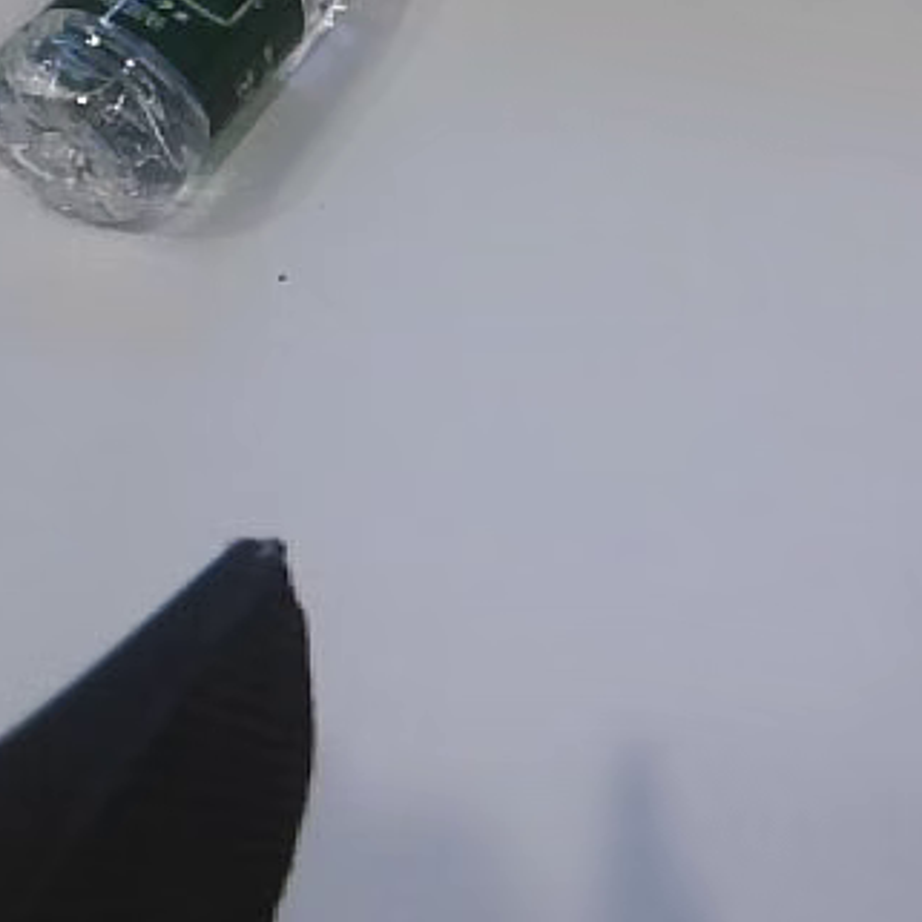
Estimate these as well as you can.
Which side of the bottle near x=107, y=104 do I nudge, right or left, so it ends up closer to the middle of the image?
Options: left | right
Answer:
left
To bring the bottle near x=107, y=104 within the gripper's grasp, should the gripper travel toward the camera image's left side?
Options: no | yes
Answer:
yes
